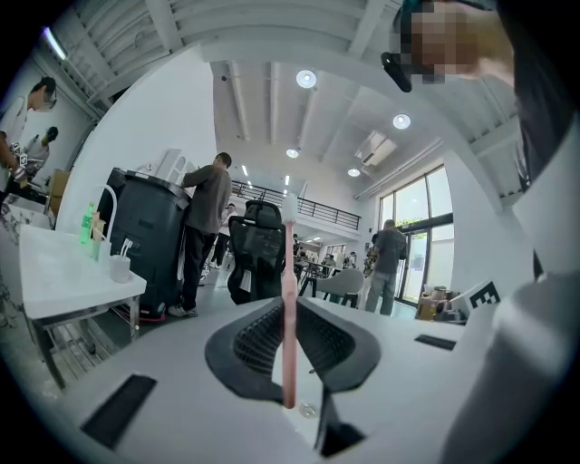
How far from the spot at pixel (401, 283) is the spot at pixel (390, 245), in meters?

About 3.62m.

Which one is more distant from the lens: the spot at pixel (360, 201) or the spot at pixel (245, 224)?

The spot at pixel (360, 201).

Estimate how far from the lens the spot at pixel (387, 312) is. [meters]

About 1.44m.

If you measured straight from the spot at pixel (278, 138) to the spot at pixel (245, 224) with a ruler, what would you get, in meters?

About 6.94m.

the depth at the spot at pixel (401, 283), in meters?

About 3.67m.

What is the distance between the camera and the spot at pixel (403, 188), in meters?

About 4.55m.

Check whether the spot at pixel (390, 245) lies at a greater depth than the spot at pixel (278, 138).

No.

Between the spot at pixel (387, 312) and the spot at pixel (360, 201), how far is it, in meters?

About 6.21m.

